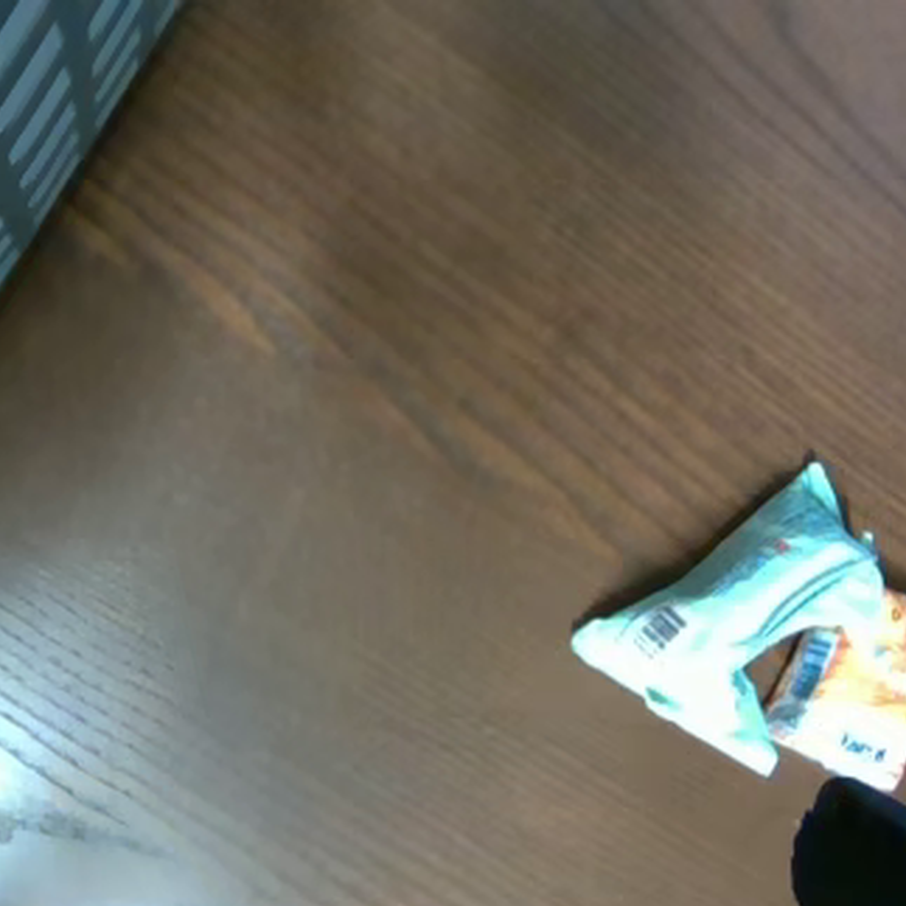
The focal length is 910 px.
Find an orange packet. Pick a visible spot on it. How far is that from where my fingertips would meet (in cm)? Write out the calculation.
Where the fingertips would meet: pixel (350, 829), depth ≈ 9.5 cm
Orange packet: pixel (854, 691), depth ≈ 36.2 cm
Forward = object depth - fingertip depth = 36.2 - 9.5 = 26.7 cm
Right of the fingertips ≈ 19.9 cm
Down from the fingertips ≈ 4.0 cm
Total distance = sqrt(forward^2 + right^2 + down^2) = sqrt(26.7^2 + 19.9^2 + 4.0^2) = 33.5 cm
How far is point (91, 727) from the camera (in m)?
0.34
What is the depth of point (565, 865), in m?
0.37
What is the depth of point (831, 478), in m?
0.39
